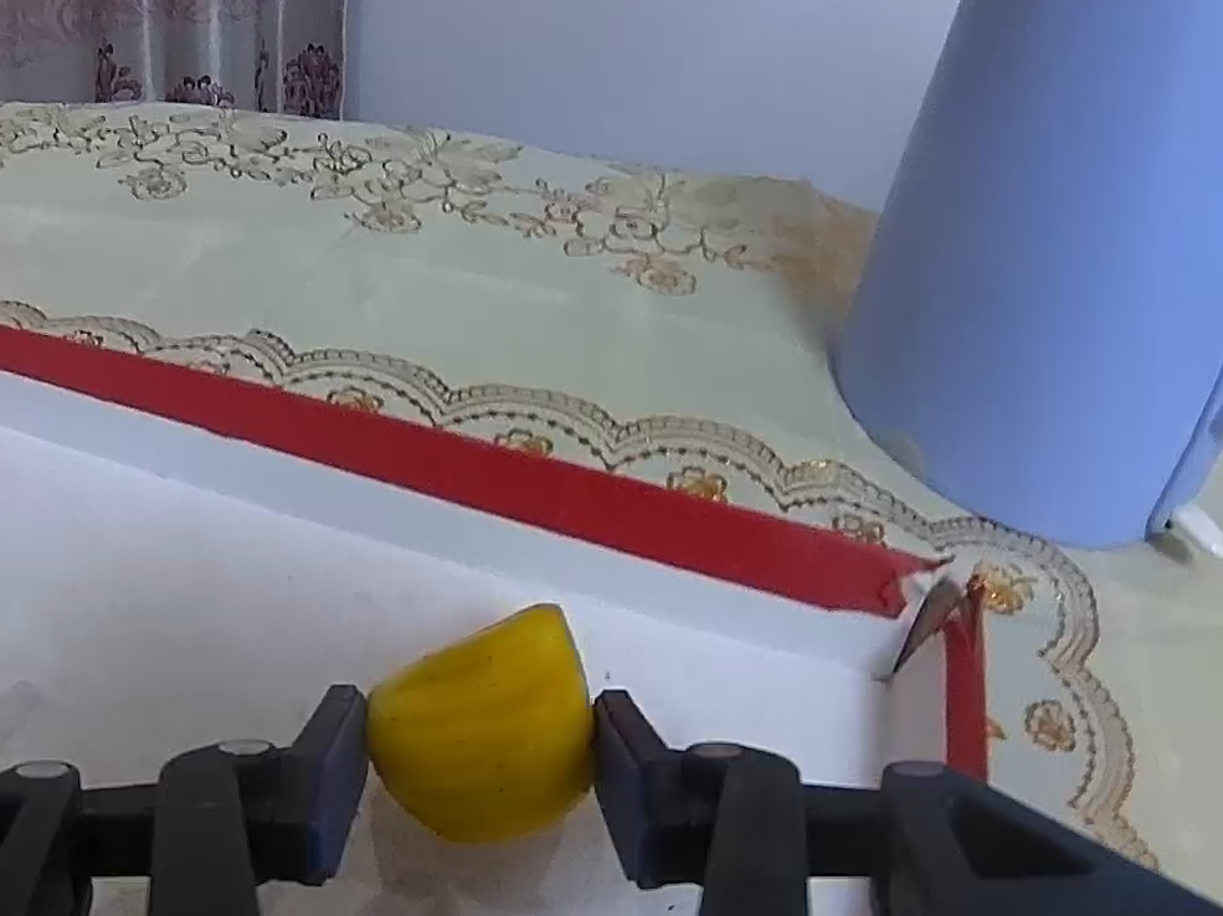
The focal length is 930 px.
Between the blue electric kettle @ x=1060, y=320 and the yellow pepper-like fruit @ x=481, y=729, how far is it (centimetres)? -> 22.3
To grasp the yellow pepper-like fruit @ x=481, y=729, what opening width is needed (centimetres)? -> 3.2
For this image, determine the depth of the blue electric kettle. Report lengths in centimetres. -> 23.5
